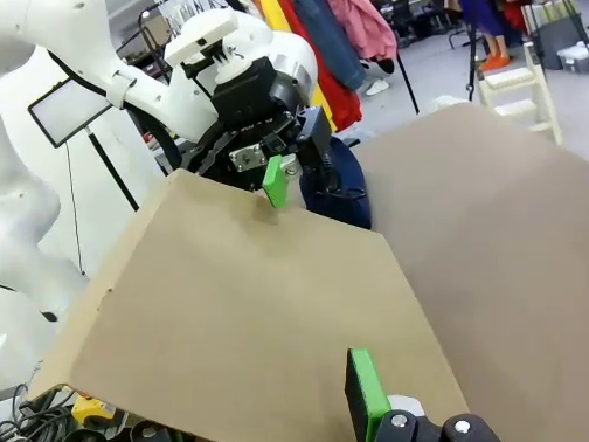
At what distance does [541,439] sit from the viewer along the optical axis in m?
0.221

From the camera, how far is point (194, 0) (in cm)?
170.3

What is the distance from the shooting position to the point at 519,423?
24.0cm

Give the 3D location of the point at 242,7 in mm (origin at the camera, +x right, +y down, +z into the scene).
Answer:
(-202, -889, 1603)

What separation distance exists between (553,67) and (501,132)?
3.499 meters

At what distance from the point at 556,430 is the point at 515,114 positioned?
251.9cm

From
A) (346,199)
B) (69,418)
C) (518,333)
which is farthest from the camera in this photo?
(69,418)

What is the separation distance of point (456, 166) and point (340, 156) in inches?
6.67

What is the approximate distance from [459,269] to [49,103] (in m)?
0.896

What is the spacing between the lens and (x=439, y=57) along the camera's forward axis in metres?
4.776

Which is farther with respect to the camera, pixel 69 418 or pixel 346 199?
pixel 69 418

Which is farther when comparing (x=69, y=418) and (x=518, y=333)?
(x=69, y=418)

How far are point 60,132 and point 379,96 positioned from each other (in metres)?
3.884

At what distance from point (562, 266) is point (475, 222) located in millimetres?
129

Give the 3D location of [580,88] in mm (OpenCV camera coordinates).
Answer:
(2186, -1038, 2613)

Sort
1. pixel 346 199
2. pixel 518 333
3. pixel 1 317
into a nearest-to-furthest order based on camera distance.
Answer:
1. pixel 518 333
2. pixel 346 199
3. pixel 1 317

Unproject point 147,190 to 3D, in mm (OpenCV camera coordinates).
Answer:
(-632, -140, 1760)

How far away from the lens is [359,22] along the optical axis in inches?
67.67

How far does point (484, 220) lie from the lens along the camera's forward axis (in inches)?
17.68

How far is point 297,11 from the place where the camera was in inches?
62.83

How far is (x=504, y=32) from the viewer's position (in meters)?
3.628

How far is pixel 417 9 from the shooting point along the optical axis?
244.68 inches
